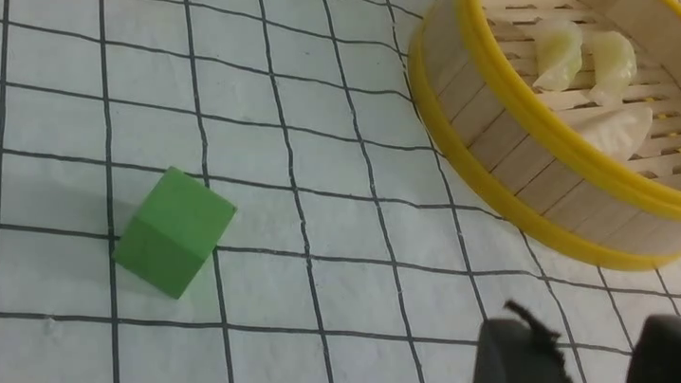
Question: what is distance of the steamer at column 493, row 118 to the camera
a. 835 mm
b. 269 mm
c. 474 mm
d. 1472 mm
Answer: c

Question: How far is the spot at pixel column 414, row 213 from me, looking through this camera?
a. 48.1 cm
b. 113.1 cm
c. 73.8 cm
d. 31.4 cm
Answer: a

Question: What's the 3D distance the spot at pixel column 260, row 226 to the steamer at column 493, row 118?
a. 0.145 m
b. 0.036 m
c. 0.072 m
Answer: a

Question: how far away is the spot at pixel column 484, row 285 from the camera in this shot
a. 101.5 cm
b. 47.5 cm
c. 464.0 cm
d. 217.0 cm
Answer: b

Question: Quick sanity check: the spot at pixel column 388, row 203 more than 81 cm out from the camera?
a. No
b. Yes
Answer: a

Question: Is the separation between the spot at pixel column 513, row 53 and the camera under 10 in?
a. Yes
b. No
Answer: b

